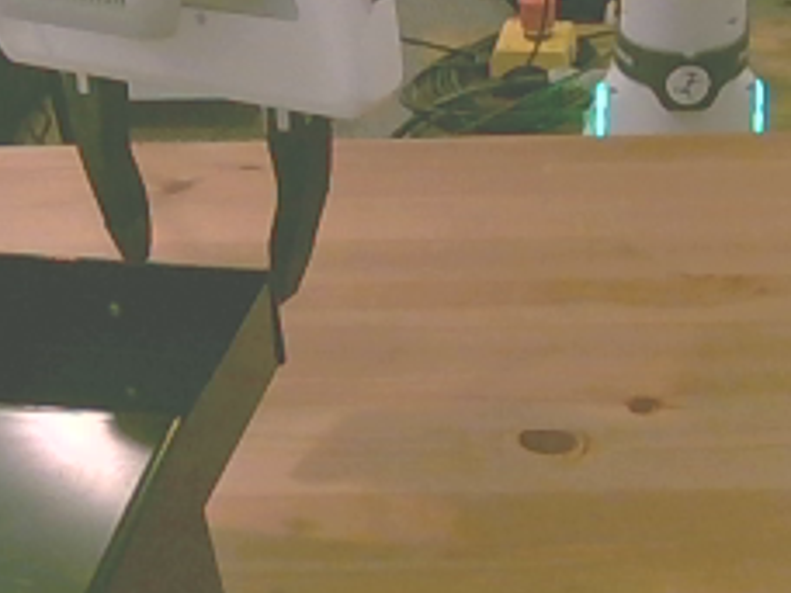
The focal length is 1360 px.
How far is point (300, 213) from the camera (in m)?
0.599
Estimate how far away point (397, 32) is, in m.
0.555
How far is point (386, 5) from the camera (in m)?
0.545
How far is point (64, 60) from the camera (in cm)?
60.5
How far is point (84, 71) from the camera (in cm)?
60.9
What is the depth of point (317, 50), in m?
0.540
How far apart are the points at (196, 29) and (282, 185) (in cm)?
7.5
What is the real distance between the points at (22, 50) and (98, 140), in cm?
5.2
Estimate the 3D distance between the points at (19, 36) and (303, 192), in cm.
14.7
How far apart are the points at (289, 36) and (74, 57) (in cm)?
11.7
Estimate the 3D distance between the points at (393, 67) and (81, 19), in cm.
14.3
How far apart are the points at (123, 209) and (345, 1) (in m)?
0.178
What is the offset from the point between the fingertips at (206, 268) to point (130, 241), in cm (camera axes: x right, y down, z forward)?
-3.8, -1.3, 0.7
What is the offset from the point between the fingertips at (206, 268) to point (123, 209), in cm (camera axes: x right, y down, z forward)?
-3.9, -2.8, -0.2
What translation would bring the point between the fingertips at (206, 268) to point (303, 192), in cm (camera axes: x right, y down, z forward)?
5.1, -3.4, -4.3
